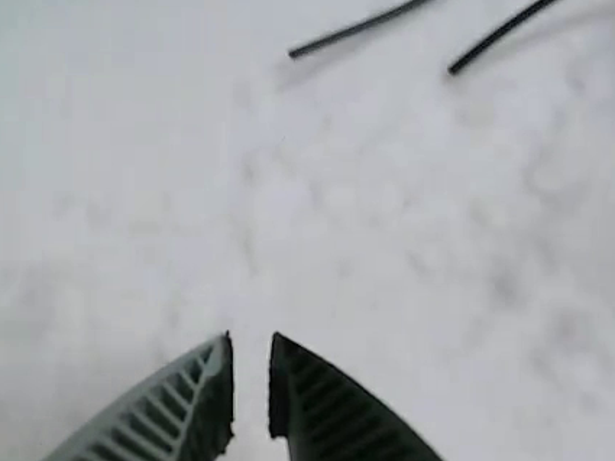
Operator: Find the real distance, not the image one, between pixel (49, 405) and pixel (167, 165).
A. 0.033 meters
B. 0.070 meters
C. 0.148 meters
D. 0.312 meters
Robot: B
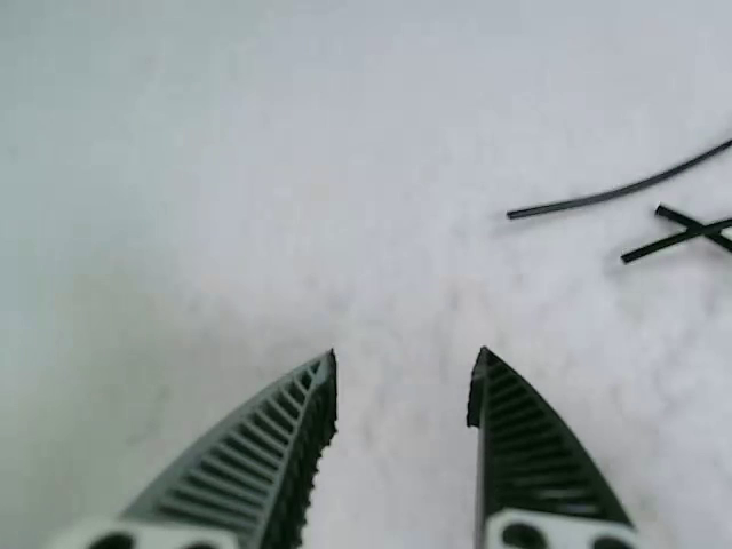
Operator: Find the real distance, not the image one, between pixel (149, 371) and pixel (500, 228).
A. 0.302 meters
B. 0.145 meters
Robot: B
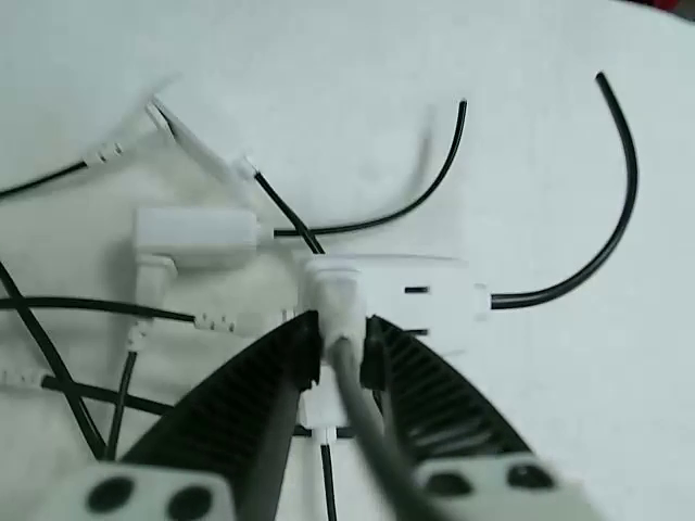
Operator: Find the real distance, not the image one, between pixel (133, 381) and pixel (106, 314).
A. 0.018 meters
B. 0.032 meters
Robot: B
